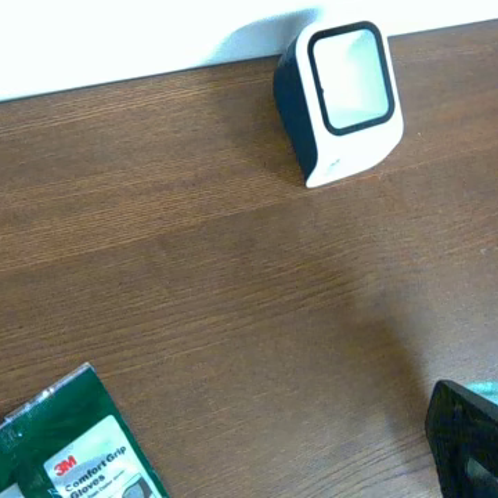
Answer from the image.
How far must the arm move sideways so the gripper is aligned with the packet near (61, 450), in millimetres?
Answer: left: 111 millimetres
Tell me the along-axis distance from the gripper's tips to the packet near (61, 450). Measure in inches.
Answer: 6.5 inches
